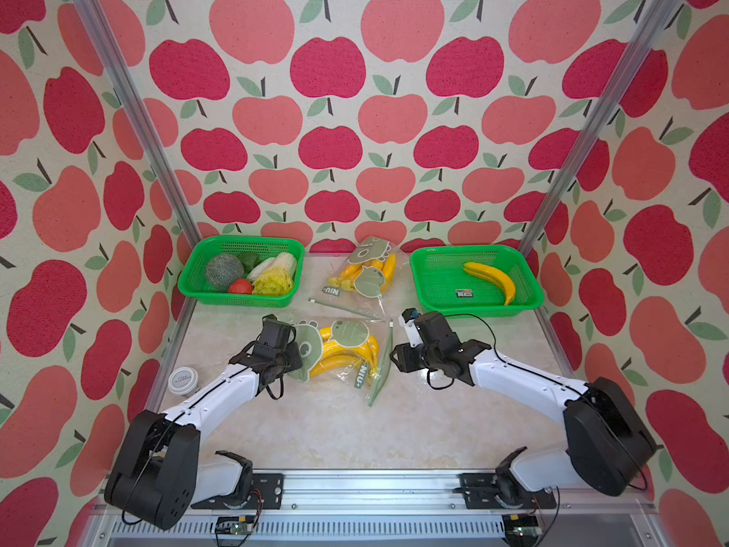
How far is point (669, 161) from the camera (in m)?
0.689
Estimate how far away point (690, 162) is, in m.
0.657
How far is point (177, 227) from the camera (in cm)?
111.9
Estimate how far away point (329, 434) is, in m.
0.837
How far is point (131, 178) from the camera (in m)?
0.890
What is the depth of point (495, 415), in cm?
87.1
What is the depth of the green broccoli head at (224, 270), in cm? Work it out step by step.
Endpoints: (211, 283), (237, 257)
True size ≈ 11.4 cm
Size in pixels = √((237 - 211)² + (283 - 257)²) = 37 px
Focal length ≈ 330 px
Distance from the camera = focal length · true size / size in pixels = 330 · 11.4 / 37 = 101.7 cm
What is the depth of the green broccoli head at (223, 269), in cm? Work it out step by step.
Endpoints: (211, 257), (235, 281)
True size ≈ 10.4 cm
Size in pixels = √((235 - 211)² + (281 - 257)²) = 34 px
Distance from the camera = focal length · true size / size in pixels = 330 · 10.4 / 34 = 100.9 cm
